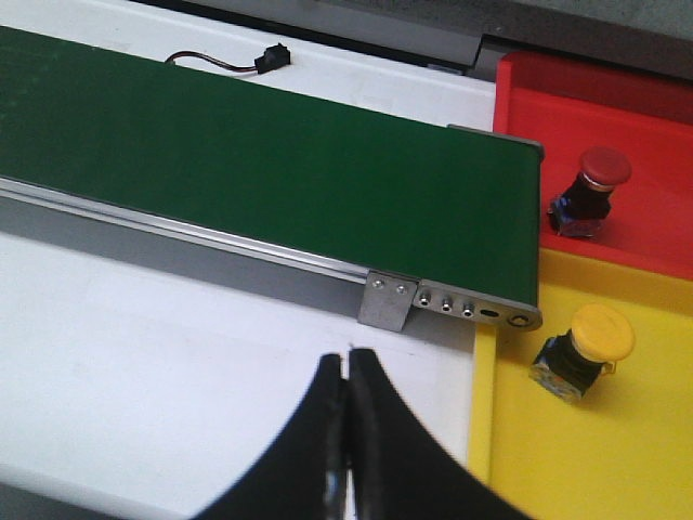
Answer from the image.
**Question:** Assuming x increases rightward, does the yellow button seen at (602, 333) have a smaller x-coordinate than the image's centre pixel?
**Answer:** no

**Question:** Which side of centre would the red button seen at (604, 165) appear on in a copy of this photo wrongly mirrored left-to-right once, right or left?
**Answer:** left

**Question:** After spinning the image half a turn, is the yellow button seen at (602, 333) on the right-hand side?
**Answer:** no

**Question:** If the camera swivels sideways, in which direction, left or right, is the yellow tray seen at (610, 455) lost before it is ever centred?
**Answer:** left

